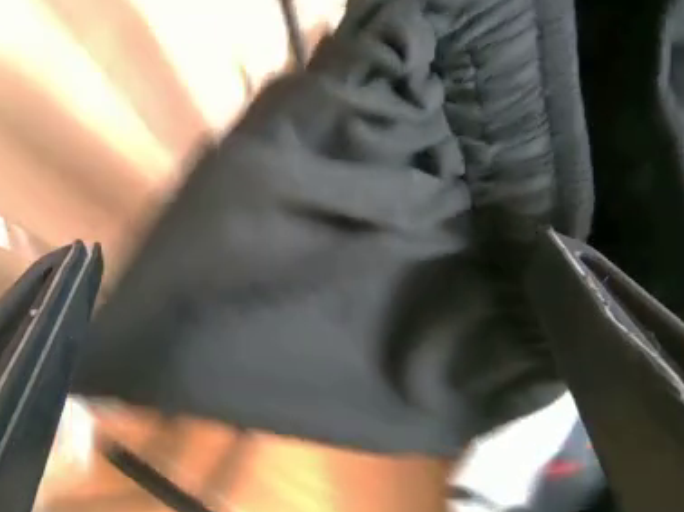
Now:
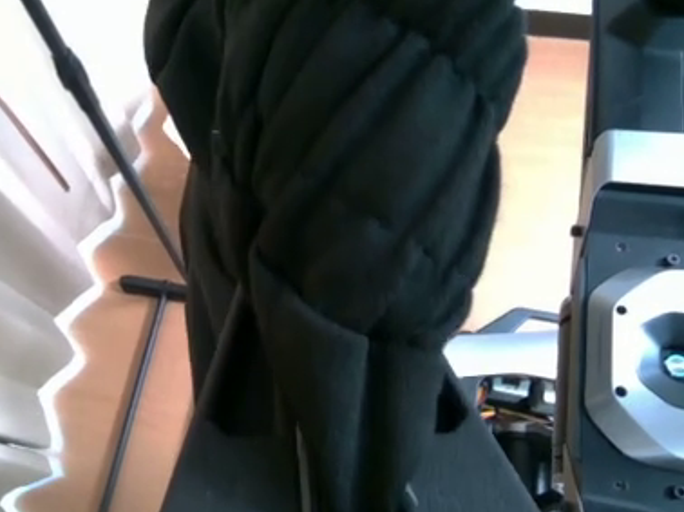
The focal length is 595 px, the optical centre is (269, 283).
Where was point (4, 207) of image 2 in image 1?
[179, 86]
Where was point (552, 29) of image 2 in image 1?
out of view
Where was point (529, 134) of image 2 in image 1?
out of view
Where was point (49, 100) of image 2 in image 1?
out of view
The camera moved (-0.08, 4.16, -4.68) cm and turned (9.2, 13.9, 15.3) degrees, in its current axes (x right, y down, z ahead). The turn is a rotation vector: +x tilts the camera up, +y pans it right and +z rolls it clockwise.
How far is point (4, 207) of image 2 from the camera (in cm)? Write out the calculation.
Match in image 1: (179, 86)
Lens distortion: small
With the camera's turn undone = (179, 86) rotated by (-9.2, -13.9, -15.3) degrees = (-9, 227)
Shift in y = 227 − 207 = 20 px
Pixels from centre = 227 − 283 = -56 px
Depth = (focal length × move down − pixels from centre × move ahead) / shift = (595 × 4.16 − (-56) × (-4.68)) / 20 = (2475.2 − 262.08) / 20 = 2213.12 / 20 = 110.7 cm
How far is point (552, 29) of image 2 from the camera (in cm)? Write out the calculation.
Match in image 1: out of view, so can't triangulate
Depth ≈ 168.5 cm
